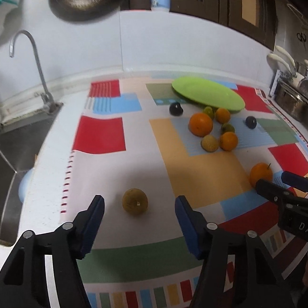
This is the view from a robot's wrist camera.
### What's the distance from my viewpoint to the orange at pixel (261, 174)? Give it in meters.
0.161 m

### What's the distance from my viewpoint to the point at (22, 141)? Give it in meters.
0.325 m

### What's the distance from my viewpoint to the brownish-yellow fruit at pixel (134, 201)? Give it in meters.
0.137 m

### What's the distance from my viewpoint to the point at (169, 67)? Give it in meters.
0.417 m

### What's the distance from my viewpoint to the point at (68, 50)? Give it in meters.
0.294 m

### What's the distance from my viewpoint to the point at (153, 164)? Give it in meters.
0.199 m

